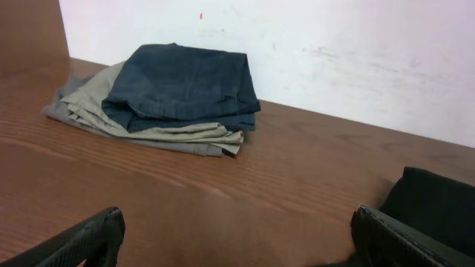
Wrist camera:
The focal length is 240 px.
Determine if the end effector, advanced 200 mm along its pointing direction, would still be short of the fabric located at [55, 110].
Yep
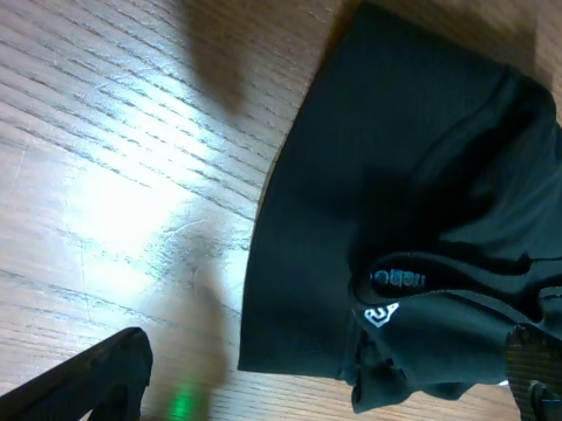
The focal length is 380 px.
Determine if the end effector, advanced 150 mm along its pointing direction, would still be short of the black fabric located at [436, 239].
Nope
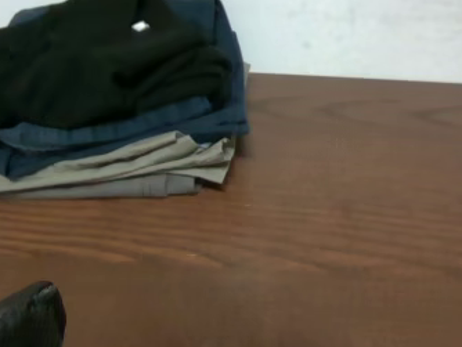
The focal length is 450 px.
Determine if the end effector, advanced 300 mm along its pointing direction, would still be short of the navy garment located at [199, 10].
Yep
